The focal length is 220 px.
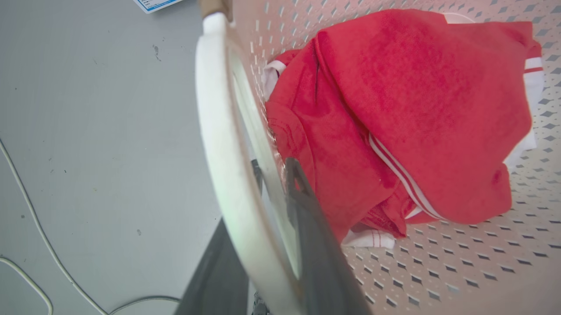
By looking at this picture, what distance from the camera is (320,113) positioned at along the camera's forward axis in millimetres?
225

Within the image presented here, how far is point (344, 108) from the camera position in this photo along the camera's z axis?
219mm

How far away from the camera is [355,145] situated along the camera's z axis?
0.216 metres

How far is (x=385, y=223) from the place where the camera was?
9.12 inches

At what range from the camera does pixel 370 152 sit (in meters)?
0.213

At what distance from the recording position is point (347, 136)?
0.713ft

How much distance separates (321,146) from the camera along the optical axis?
0.219 m

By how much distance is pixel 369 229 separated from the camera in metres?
0.244
